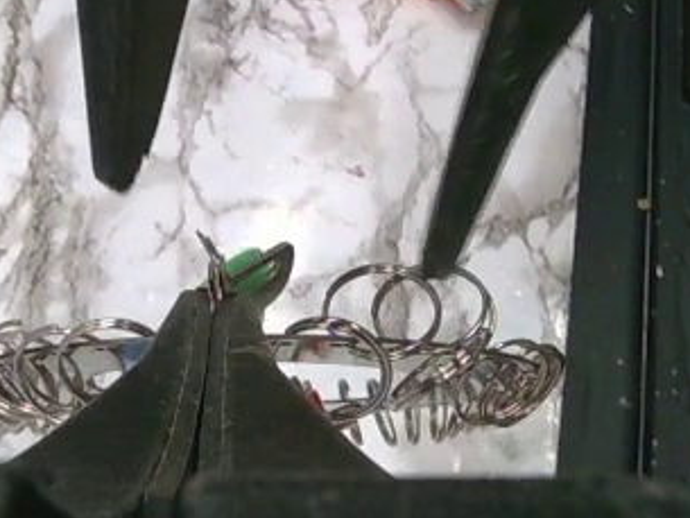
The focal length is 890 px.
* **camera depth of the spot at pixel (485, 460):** 39.3 centimeters.
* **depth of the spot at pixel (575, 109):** 46.7 centimeters.
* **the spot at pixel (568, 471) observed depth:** 39.4 centimeters.
